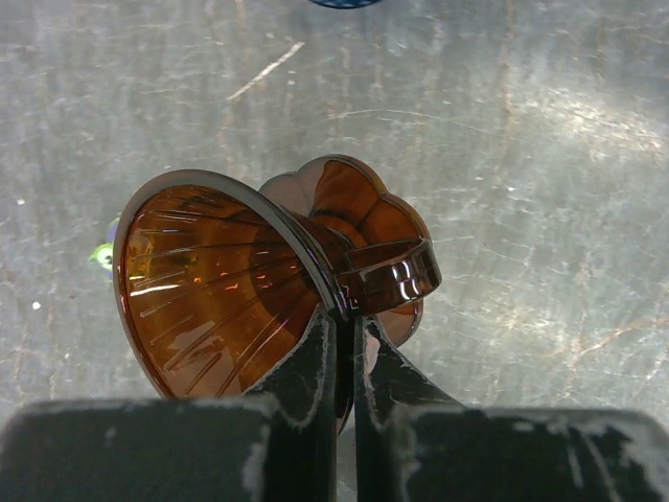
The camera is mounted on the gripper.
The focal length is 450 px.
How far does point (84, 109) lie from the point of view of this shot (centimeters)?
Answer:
The camera is 36.9cm from point (84, 109).
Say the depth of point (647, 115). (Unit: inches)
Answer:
Maybe 11.2in.
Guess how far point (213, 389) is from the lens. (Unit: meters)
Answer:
Close to 0.194m.
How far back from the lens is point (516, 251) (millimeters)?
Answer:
Depth: 325mm.
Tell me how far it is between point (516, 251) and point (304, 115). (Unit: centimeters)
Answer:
Best guess: 18.4cm.
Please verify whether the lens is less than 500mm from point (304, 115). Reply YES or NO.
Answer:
YES
